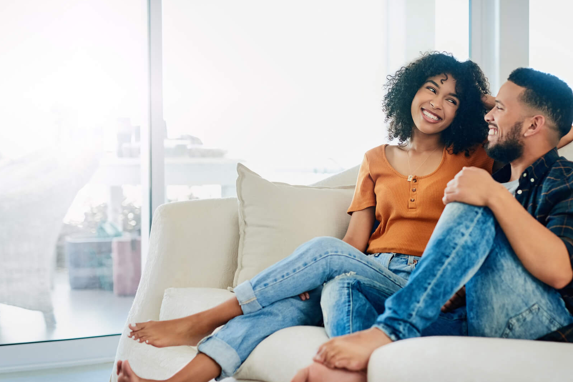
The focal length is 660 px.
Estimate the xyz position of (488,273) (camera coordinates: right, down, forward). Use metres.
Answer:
(0.39, 0.16, 1.29)

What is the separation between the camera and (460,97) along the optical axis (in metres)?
2.05

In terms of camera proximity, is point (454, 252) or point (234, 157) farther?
point (234, 157)

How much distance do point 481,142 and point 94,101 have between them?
5.94 feet

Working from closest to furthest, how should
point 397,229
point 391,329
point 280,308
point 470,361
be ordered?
point 470,361
point 391,329
point 280,308
point 397,229

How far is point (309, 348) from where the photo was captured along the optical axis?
1.36 m

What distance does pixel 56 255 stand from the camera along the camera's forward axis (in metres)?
2.96

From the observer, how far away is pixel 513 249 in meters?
1.27

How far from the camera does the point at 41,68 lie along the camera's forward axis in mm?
2942

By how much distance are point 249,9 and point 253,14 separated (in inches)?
1.2

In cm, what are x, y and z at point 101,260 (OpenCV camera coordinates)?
(-84, 31, 303)

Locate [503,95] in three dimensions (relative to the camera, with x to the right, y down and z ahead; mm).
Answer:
(541, -237, 1642)

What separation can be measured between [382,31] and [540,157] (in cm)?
205

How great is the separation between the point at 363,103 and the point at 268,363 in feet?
7.10

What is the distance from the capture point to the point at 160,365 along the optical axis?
174cm

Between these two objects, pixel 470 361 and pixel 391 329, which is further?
pixel 391 329

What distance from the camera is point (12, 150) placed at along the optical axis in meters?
2.89

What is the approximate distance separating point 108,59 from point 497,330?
230 centimetres

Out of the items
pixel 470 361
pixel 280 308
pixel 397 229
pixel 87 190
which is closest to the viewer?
pixel 470 361

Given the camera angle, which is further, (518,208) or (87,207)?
(87,207)

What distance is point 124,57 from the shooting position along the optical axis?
3.05m

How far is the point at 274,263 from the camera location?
1.93 metres

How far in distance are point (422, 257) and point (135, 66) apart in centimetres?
214
